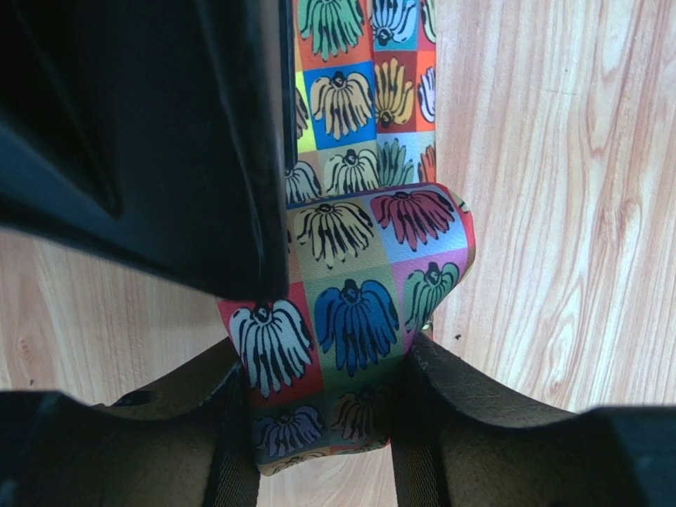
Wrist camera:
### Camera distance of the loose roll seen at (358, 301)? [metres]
Maybe 0.099 metres.

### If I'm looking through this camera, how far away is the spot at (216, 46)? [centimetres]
4.6 centimetres from the camera.

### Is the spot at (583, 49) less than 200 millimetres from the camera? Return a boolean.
true

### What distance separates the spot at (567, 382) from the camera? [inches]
That's 7.2 inches.

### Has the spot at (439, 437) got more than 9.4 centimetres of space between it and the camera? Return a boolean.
false

